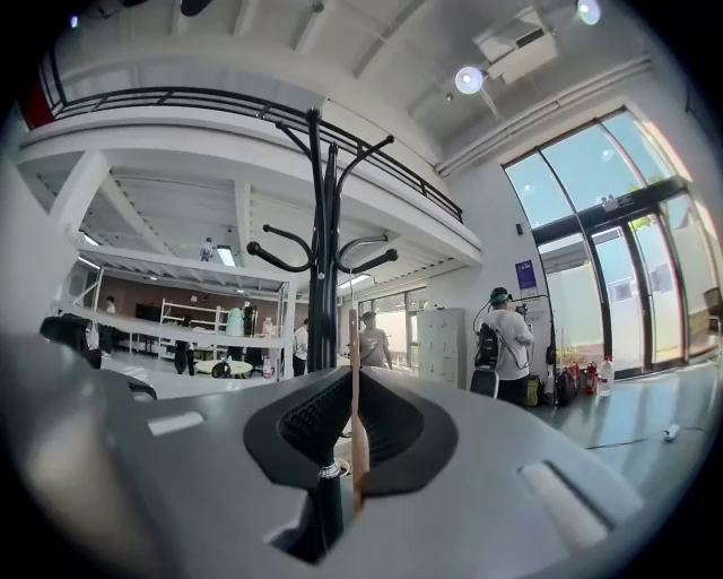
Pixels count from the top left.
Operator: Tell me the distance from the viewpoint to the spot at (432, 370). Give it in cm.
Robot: 295.2 cm
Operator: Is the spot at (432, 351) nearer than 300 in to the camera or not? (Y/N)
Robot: Y
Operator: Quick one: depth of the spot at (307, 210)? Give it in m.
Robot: 1.926 m
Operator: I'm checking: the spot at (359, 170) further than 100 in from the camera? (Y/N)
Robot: N
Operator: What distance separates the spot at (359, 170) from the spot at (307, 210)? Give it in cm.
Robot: 83.0 cm
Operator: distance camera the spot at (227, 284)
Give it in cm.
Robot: 127.2 cm
